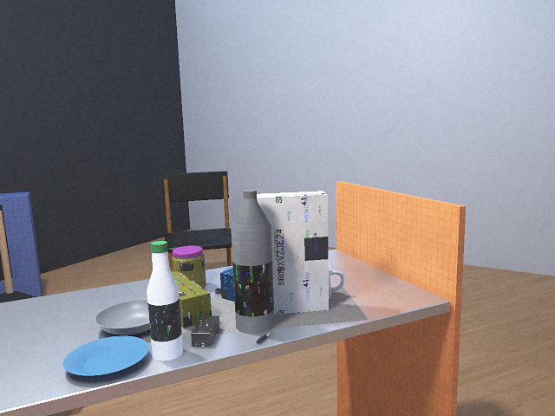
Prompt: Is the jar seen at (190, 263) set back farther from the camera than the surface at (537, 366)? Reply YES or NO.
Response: NO

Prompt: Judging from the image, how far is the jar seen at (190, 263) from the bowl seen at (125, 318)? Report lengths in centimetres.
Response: About 22.6 cm.

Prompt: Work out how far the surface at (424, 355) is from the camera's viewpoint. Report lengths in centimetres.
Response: I'd say 127.4 cm.

